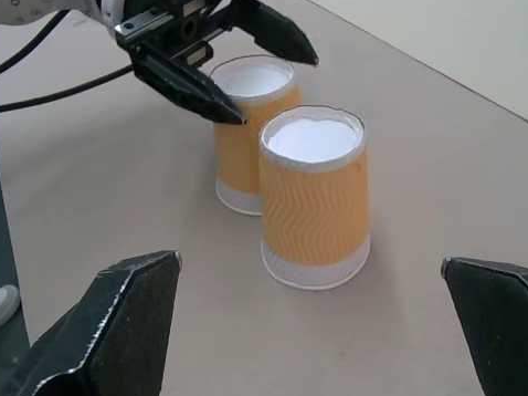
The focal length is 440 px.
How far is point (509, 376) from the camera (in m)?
0.08
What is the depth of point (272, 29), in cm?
30.1
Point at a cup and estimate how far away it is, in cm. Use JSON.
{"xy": [315, 248], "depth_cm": 24.8}
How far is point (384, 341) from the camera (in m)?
0.24
